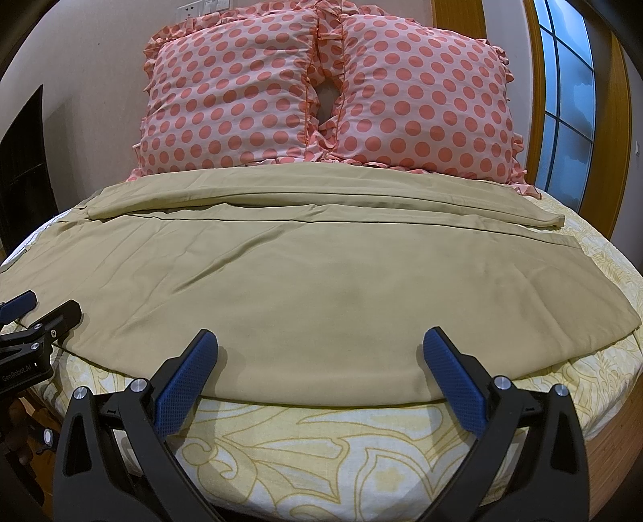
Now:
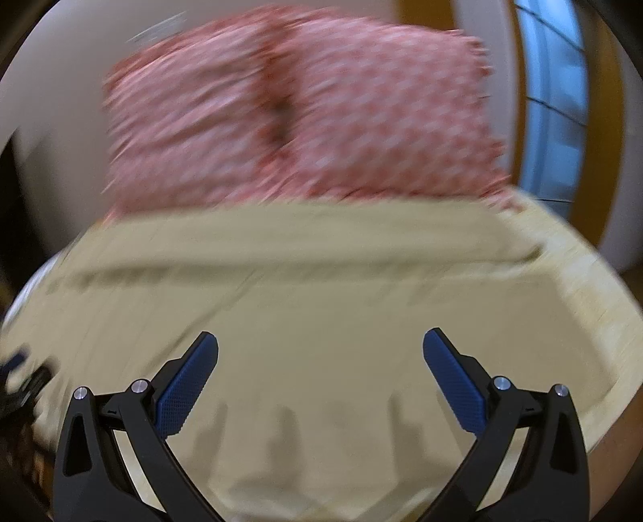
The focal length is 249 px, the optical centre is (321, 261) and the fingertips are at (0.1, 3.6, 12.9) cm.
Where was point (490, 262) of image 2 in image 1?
[522, 225]
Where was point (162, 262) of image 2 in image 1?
[201, 200]
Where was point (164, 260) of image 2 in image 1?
[203, 198]
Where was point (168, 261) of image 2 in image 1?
[209, 199]
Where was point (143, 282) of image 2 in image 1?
[175, 219]
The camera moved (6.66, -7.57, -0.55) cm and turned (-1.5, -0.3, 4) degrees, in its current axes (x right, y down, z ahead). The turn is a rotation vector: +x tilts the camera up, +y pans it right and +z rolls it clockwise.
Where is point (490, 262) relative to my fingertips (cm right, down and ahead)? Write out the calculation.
In image 1: (522, 225)
Lens distortion: too large to triangulate
Estimated depth: about 23.7 cm
Right of the camera: about 19.3 cm
Down from the camera: about 0.1 cm
From the fingertips = (right, down, depth) - fingertips = (19.3, 0.1, 23.7) - (0.1, 3.6, 12.9) = (19.2, -3.5, 10.8) cm
Is that point where the fingertips would close? no
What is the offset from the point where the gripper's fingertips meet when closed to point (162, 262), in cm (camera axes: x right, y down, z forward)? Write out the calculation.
In image 1: (201, 200)
Lens distortion: too large to triangulate
Estimated depth: about 26.9 cm
Right of the camera: about -20.0 cm
Down from the camera: about 0.1 cm
From the fingertips = (right, down, depth) - fingertips = (-20.0, 0.1, 26.9) - (0.1, 3.6, 12.9) = (-20.1, -3.5, 14.0) cm
Is that point where the fingertips would close? no
